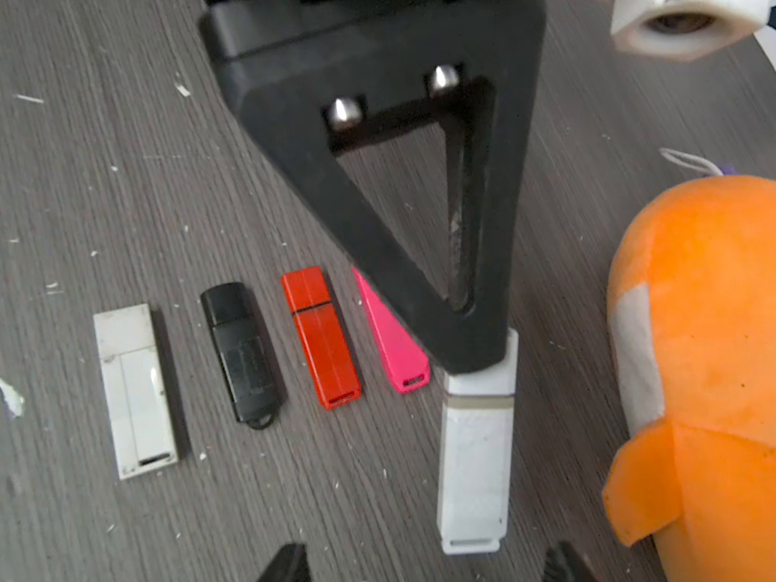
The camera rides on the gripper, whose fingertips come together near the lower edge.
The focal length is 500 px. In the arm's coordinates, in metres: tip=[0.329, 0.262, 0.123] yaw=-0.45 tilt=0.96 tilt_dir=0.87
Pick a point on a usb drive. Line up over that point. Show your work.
Usb drive: at (235, 328)
Going straight down, the gripper lands at: (338, 552)
Error right in the picture ~ -0.050 m
Error up in the picture ~ 0.073 m
Picture right, in the arm's axes = (cos(yaw), sin(yaw)) = (cos(-0.45), sin(-0.45)) = (0.900, -0.435)
Picture up, in the arm's axes = (-sin(yaw), cos(yaw)) = (0.435, 0.900)
Move = error right * picture right + error up * picture up = -0.050 * (0.900, -0.435) + 0.073 * (0.435, 0.900) = (-0.013, 0.087) m
New position = tip + move = (0.329, 0.262) + (-0.013, 0.087) = (0.316, 0.349) m
Length of the move = sqrt((-0.013)**2 + 0.087**2) = 0.088 m
Lined up before moving (within 0.02 m)? 0.088 >= 0.02, so no
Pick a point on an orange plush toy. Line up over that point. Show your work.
Orange plush toy: at (744, 297)
Going straight down, the gripper lands at: (338, 552)
Error right in the picture ~ 0.126 m
Error up in the picture ~ 0.080 m
Picture right, in the arm's axes = (cos(yaw), sin(yaw)) = (cos(-0.45), sin(-0.45)) = (0.900, -0.435)
Picture up, in the arm's axes = (-sin(yaw), cos(yaw)) = (0.435, 0.900)
Move = error right * picture right + error up * picture up = 0.126 * (0.900, -0.435) + 0.080 * (0.435, 0.900) = (0.148, 0.017) m
New position = tip + move = (0.329, 0.262) + (0.148, 0.017) = (0.477, 0.279) m
Length of the move = sqrt(0.148**2 + 0.017**2) = 0.149 m
Lined up before moving (within 0.02 m)? 0.149 >= 0.02, so no
